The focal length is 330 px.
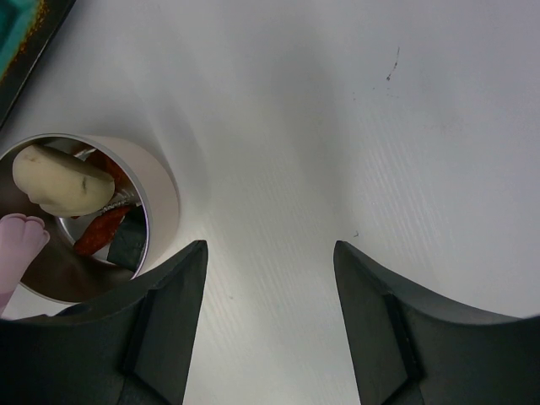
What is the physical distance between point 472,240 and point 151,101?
0.910 ft

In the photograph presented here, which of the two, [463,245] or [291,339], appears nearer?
[463,245]

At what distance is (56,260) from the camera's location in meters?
0.26

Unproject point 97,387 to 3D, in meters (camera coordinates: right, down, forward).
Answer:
(-0.033, 0.034, 0.062)

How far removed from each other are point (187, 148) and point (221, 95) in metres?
0.05

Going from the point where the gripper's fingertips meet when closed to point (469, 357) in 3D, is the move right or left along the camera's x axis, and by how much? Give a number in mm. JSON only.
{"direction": "right", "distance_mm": 32}

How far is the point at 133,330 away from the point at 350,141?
0.22 meters

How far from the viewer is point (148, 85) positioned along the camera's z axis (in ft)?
0.84

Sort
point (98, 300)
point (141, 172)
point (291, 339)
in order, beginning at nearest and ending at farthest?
point (98, 300) → point (141, 172) → point (291, 339)

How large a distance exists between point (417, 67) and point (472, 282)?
0.579 ft

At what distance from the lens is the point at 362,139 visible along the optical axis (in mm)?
254

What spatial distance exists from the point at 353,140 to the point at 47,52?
0.25 m

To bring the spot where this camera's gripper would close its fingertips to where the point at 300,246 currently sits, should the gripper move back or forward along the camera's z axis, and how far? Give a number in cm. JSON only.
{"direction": "forward", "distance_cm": 12.3}

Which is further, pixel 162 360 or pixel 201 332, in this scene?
pixel 201 332

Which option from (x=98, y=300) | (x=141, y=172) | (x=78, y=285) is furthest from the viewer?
(x=78, y=285)

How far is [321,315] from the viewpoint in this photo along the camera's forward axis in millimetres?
283

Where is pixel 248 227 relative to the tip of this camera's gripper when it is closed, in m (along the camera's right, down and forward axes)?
(-0.019, -0.002, 0.123)

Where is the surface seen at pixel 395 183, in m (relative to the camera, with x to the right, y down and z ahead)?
(0.095, -0.018, 0.258)

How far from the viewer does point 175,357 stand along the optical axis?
10.2cm

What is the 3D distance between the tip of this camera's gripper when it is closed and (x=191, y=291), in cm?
4.2

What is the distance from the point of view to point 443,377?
5.9 cm

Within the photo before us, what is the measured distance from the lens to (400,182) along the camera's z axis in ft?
0.85

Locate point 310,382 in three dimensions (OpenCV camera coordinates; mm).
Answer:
(33, 159, 296)

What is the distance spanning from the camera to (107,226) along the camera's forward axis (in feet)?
0.84

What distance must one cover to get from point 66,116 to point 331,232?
23.4 cm

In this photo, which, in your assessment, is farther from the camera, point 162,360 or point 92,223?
point 92,223

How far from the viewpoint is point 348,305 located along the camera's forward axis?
0.13 meters
